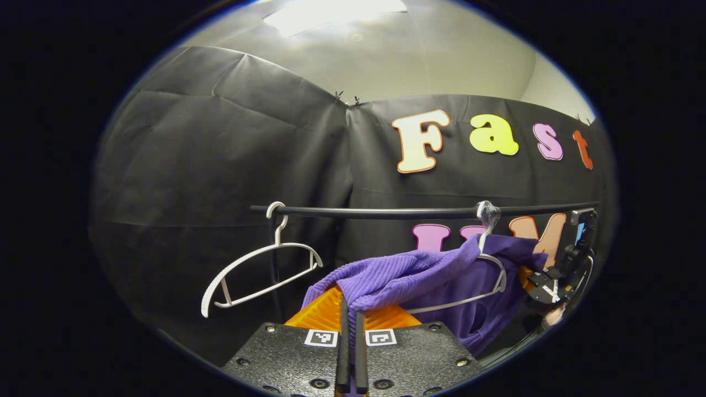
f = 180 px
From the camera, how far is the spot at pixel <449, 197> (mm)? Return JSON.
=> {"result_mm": 591}
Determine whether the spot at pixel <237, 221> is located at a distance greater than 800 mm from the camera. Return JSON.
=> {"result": false}
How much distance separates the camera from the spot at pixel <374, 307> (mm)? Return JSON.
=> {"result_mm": 93}
